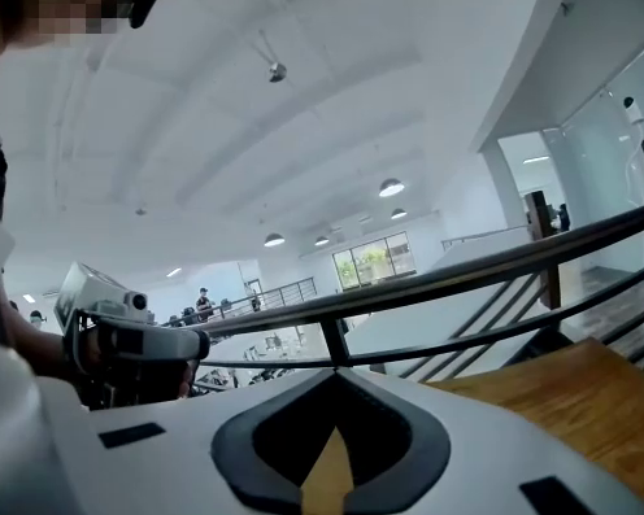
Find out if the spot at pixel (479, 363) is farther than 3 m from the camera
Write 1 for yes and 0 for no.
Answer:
0
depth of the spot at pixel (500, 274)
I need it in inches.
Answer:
16.6 in
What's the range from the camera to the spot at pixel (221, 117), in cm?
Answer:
251.4 cm
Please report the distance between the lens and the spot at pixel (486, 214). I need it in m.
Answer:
2.780 m
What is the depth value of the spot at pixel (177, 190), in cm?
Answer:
380.7 cm
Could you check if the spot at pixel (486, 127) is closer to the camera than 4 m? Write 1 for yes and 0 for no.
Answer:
1
